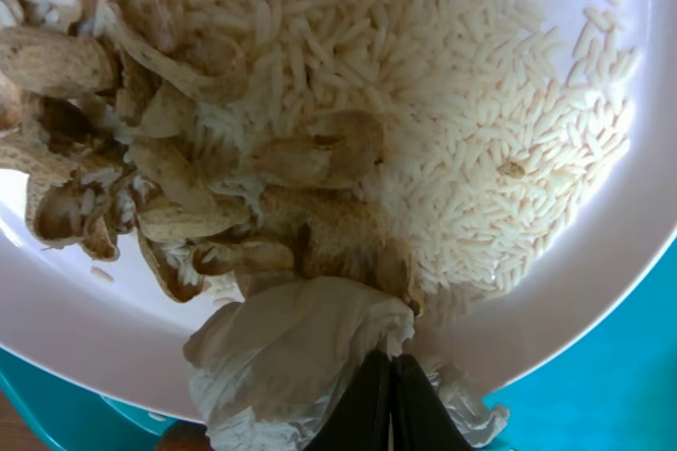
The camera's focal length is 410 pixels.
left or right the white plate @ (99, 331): Left
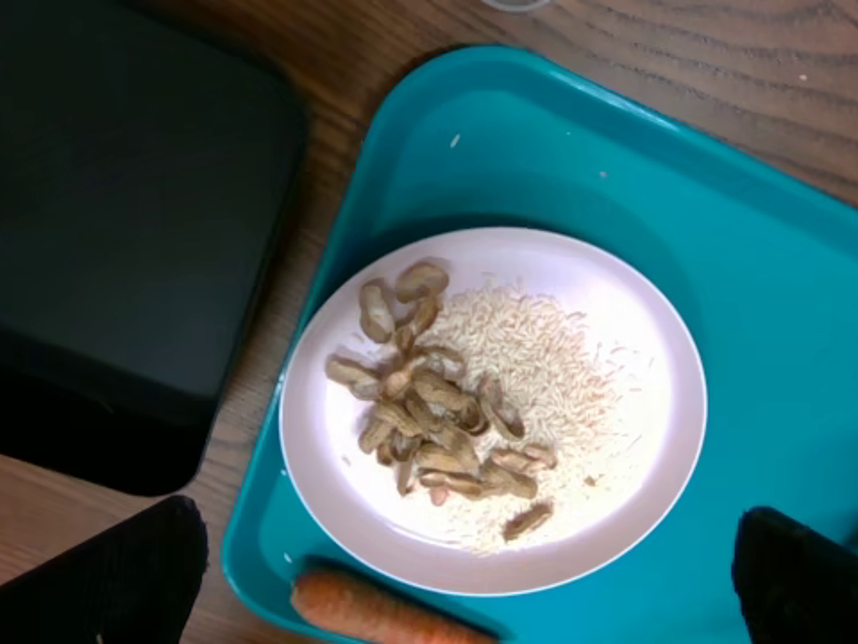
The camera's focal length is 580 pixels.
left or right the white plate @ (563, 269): Right
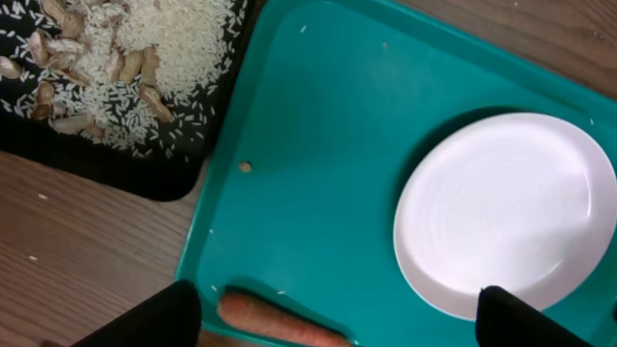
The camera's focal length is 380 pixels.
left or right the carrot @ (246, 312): Left
